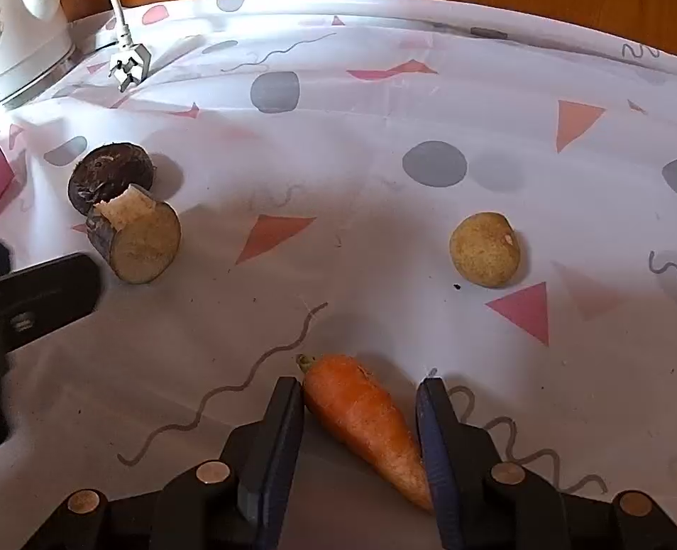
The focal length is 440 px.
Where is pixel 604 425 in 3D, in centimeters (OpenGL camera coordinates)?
(8.4, -4.8, -11.3)

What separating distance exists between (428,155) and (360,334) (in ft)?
0.338

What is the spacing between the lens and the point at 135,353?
0.460 ft

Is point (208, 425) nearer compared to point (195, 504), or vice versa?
point (195, 504)

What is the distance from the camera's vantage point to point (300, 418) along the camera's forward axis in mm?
111

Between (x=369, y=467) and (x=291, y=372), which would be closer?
(x=369, y=467)

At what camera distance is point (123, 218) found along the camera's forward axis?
5.72 inches

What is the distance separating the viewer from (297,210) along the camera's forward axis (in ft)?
0.603

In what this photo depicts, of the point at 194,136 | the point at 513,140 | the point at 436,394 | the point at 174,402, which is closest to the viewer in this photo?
the point at 436,394

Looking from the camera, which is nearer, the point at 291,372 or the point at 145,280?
the point at 291,372

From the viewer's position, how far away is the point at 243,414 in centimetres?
12.6

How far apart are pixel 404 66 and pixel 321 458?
24.8 cm

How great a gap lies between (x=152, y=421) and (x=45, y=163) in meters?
0.187

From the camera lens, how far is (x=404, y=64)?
0.875ft

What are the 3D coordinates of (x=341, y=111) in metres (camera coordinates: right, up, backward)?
(0.001, 0.088, -0.223)

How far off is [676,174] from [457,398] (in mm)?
174

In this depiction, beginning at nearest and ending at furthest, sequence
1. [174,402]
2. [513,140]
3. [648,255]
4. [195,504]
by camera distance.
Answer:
[195,504] → [174,402] → [648,255] → [513,140]

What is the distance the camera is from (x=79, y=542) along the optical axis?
0.178ft

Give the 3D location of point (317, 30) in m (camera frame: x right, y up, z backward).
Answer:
(-0.018, 0.193, -0.307)

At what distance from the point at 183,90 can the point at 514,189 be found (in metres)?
0.211

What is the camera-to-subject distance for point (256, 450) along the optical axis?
8.7cm

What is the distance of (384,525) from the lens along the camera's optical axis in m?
0.102

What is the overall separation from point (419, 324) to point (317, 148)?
10.9cm
